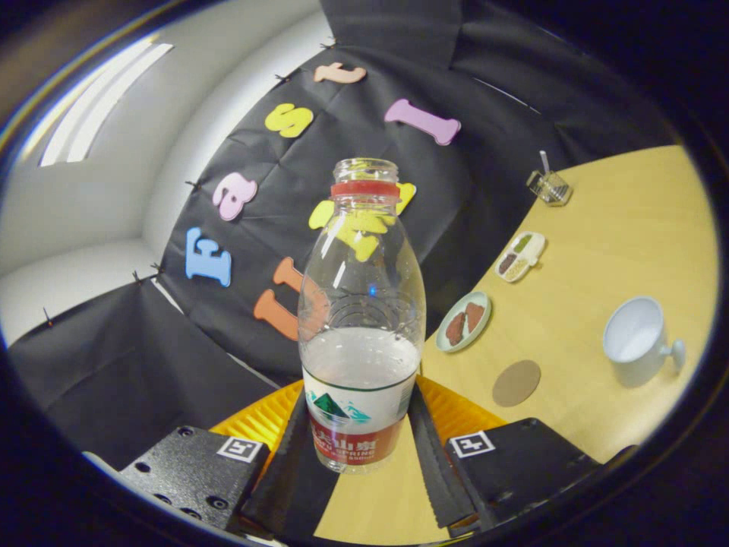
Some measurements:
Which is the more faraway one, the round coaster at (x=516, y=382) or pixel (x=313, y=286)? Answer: The round coaster at (x=516, y=382), by depth.
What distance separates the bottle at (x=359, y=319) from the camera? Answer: 3.5 inches or so.
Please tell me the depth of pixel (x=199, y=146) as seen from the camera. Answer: Somewhere near 51.1 inches.
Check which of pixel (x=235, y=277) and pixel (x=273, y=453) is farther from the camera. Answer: pixel (x=235, y=277)
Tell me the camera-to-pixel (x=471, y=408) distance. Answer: I'd say 3.6 inches.
